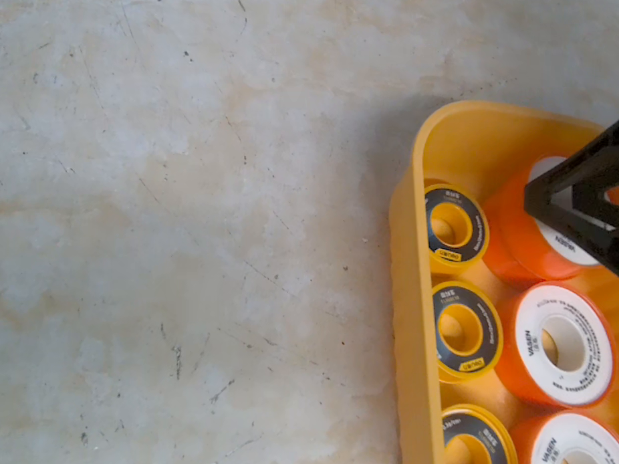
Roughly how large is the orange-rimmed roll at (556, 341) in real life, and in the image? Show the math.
True span ≈ 6.9 cm
Edges: (554, 404), (558, 284)
Span in the image = √((558 - 554)² + (404 - 284)²) = 120 px
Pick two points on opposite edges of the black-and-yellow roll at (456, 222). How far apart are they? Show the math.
True span ≈ 5.4 cm
Edges: (454, 186), (460, 271)
Span in the image = √((460 - 454)² + (271 - 186)²) = 85 px
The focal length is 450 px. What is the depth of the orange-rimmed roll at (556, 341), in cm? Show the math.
Distance = focal length · true span / span in the image = 450 · 6.9 / 120 = 25.9 cm
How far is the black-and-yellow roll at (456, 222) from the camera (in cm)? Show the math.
Distance = focal length · true span / span in the image = 450 · 5.4 / 85 = 28.6 cm
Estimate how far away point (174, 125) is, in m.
0.291
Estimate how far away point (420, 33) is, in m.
0.367
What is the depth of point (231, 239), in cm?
27.4
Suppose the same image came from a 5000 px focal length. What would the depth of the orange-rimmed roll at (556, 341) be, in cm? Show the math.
Distance = focal length · true span / span in the image = 5000 · 6.9 / 120 = 287.5 cm
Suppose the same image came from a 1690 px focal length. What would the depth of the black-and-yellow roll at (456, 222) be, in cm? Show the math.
Distance = focal length · true span / span in the image = 1690 · 5.4 / 85 = 107.4 cm
